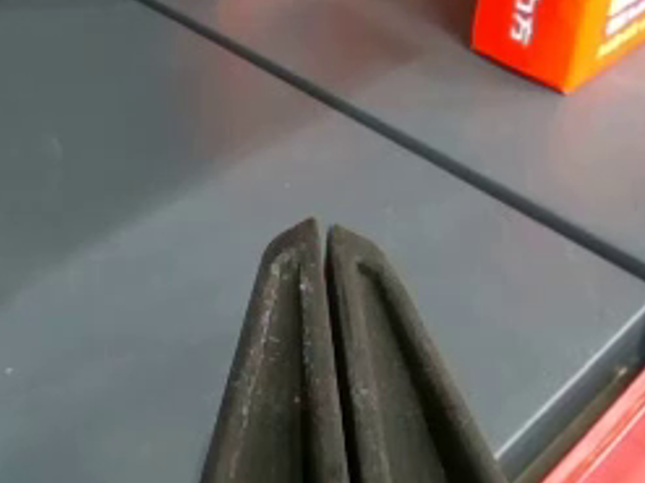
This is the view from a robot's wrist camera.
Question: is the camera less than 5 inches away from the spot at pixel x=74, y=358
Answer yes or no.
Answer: no

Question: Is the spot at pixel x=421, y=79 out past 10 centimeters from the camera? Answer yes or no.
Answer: yes

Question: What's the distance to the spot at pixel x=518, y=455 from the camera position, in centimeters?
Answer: About 19.6 centimeters.

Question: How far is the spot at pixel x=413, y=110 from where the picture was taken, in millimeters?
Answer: The spot at pixel x=413, y=110 sits about 288 millimeters away.

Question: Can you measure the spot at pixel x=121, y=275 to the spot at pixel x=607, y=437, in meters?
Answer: Roughly 0.127 meters in a straight line.

